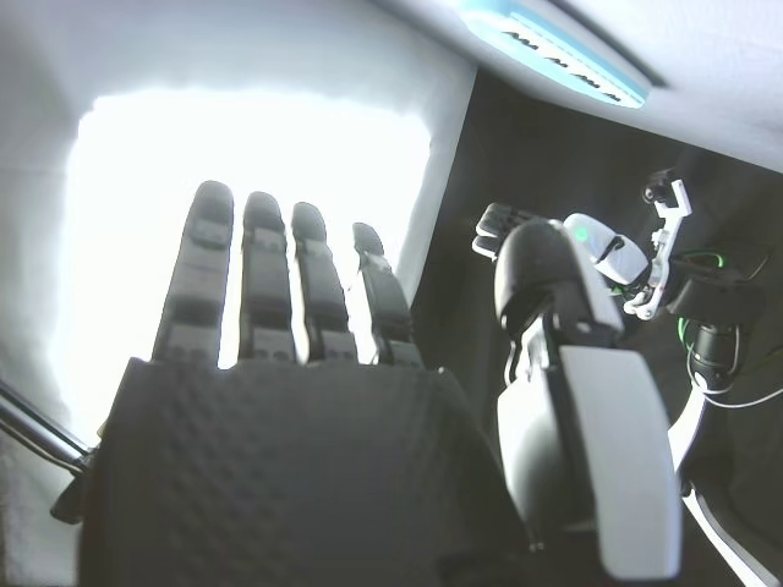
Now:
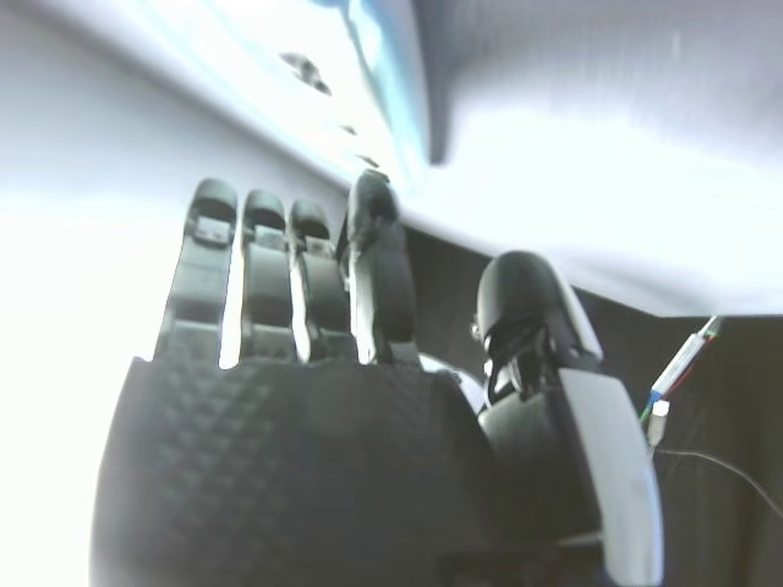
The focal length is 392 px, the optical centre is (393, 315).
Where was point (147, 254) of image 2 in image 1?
[277, 128]
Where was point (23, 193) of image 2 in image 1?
[174, 71]
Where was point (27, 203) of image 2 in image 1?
[177, 80]
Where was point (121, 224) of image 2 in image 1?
[253, 98]
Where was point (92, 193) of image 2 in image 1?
[227, 68]
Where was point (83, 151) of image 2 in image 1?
[215, 24]
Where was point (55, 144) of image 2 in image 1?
[192, 20]
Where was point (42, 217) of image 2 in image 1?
[190, 92]
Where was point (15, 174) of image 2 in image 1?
[165, 52]
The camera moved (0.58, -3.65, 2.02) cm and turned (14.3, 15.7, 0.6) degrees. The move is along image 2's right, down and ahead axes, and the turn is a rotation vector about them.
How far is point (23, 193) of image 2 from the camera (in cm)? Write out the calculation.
Match in image 1: (174, 71)
Lens distortion: too large to triangulate
Depth ≈ 28.3 cm
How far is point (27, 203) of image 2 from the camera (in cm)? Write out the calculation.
Match in image 1: (177, 80)
Lens distortion: too large to triangulate
Depth ≈ 28.7 cm
